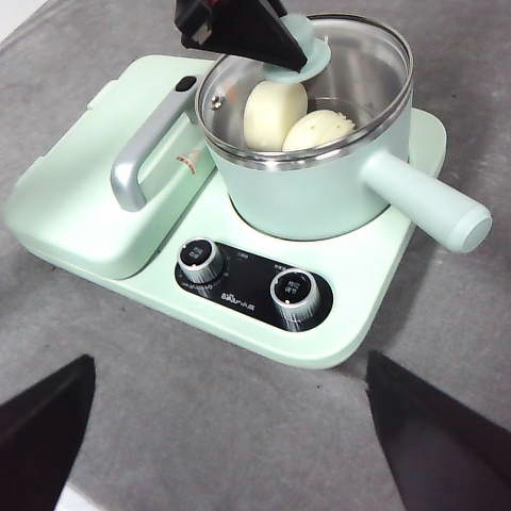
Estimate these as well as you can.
distance from fingertips to the curved silver handle at [126, 185]: 28.8 centimetres.
